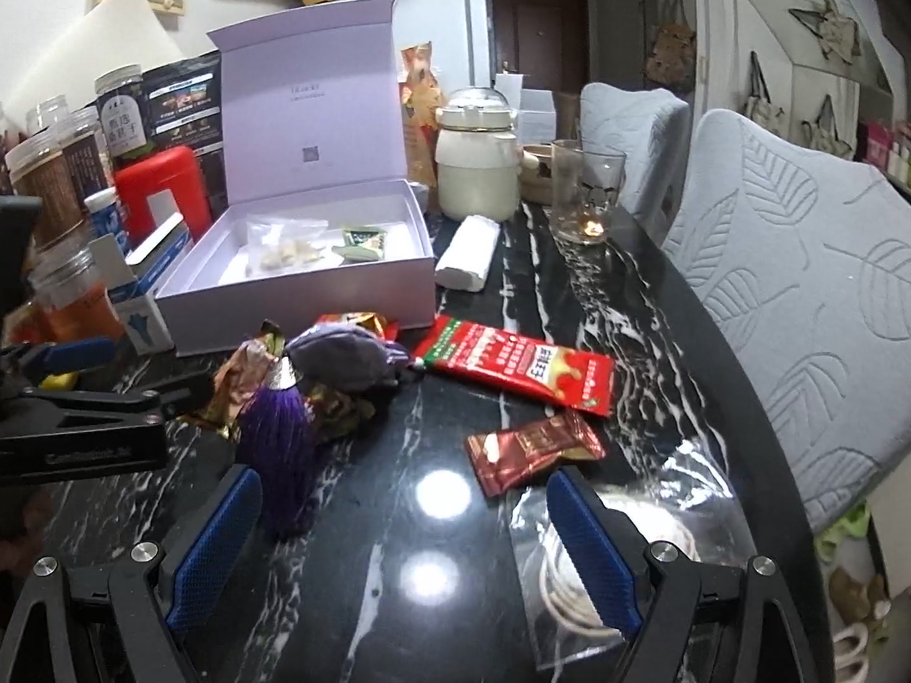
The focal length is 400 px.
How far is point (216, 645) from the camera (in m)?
0.133
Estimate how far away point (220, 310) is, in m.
0.279
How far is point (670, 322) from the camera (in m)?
0.290
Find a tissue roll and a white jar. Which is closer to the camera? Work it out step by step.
Tissue roll: at (467, 251), depth ~ 35.6 cm
White jar: at (477, 169), depth ~ 39.5 cm
Comparison: 35.6 < 39.5
Closer: tissue roll
